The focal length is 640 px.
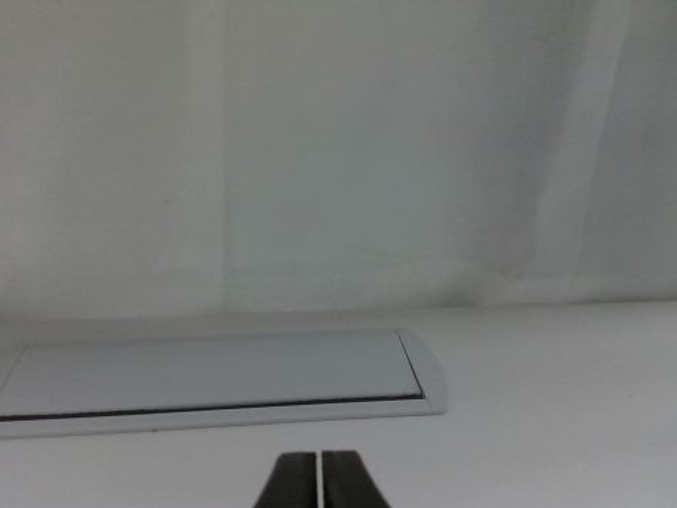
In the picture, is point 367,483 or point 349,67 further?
point 349,67

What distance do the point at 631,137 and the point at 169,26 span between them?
1.290ft

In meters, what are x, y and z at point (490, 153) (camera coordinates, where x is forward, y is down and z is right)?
(0.550, -0.087, 0.130)

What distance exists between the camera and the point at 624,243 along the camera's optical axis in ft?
1.984

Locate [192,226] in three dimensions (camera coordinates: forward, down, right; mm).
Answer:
(544, -23, -124)

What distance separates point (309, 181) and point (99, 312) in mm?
223

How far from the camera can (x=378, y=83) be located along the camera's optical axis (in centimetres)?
51.2

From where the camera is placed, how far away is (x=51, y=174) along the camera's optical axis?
0.514m

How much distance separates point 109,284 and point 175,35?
0.222 m

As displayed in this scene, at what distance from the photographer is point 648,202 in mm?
589

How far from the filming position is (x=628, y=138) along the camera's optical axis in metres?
0.558

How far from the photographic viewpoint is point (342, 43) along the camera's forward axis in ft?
1.624

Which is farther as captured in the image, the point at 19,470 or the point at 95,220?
the point at 95,220

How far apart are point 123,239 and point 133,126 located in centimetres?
9.9

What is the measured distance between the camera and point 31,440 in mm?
413

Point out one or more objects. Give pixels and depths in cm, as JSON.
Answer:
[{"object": "panel", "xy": [208, 380], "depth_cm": 48.4}]

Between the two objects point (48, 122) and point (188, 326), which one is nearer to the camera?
point (48, 122)

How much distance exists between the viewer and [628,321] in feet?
1.920
